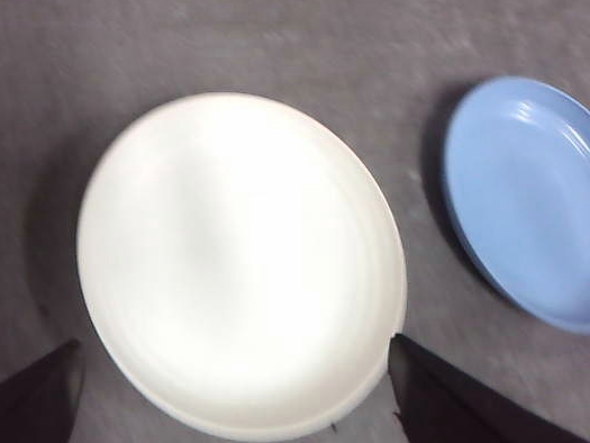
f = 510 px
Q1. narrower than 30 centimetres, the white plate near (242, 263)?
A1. yes

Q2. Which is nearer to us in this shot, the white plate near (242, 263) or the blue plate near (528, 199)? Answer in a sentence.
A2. The white plate is nearer the lens.

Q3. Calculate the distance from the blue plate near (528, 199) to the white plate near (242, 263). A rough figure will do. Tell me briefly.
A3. approx 25 centimetres

